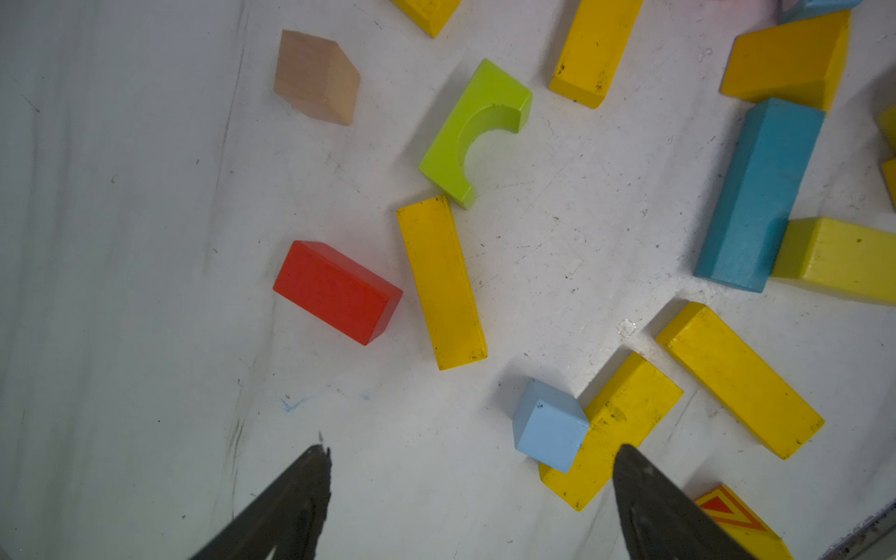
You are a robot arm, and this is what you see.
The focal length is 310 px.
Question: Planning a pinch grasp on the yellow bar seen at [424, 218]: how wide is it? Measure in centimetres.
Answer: About 2.9 cm

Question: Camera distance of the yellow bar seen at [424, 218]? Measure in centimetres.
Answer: About 17.5 cm

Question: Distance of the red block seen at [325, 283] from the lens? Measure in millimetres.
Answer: About 168 mm

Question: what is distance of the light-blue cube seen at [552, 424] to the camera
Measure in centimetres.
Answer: About 16.6 cm

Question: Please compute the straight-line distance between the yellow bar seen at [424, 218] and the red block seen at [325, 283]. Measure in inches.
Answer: About 2.5 in

